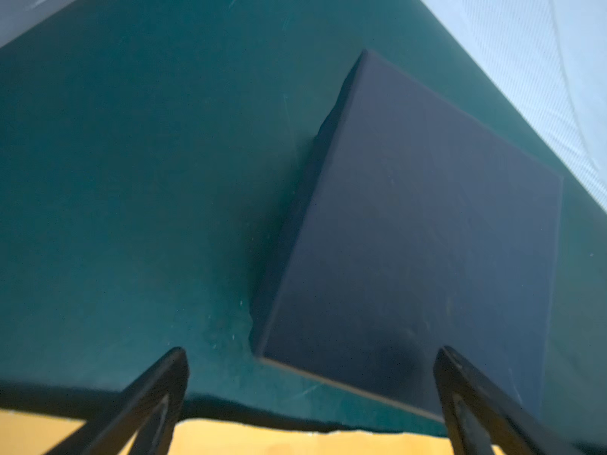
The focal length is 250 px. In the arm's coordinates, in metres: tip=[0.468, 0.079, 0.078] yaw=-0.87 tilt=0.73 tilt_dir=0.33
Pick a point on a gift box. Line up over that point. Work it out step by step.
Gift box: at (423, 243)
Going straight down, the gripper lands at: (311, 366)
Offset right in the picture ≈ 0.047 m
Offset up in the picture ≈ 0.043 m
Picture right, in the arm's axes = (cos(yaw), sin(yaw)) = (cos(-0.87), sin(-0.87)) = (0.645, -0.764)
Picture up, in the arm's axes = (-sin(yaw), cos(yaw)) = (0.764, 0.645)
Move = offset right × picture right + offset up × picture up = 0.047 × (0.645, -0.764) + 0.043 × (0.764, 0.645) = (0.063, -0.008) m
New position = tip + move = (0.468, 0.079) + (0.063, -0.008) = (0.531, 0.071) m
Length of the move = √(0.063² + (-0.008)²) = 0.064 m
Lined up already (within 0.02 m)? 0.064 ≥ 0.02, so no
